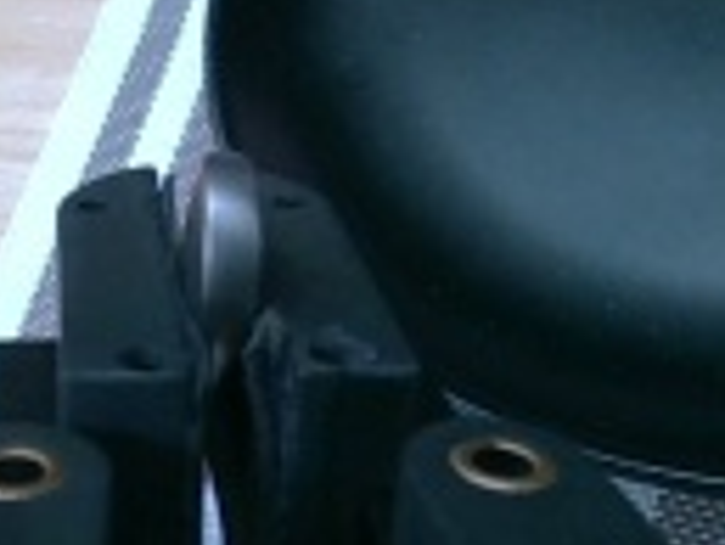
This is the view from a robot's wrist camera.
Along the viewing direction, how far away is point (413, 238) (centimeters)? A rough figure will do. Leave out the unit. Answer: 24
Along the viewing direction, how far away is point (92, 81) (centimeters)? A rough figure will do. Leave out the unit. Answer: 29
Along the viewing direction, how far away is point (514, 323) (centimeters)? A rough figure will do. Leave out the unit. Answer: 23
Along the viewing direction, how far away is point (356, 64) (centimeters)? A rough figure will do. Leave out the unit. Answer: 26
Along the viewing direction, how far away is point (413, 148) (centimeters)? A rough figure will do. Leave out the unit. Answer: 25
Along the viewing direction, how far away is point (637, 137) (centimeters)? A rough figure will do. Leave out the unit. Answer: 24
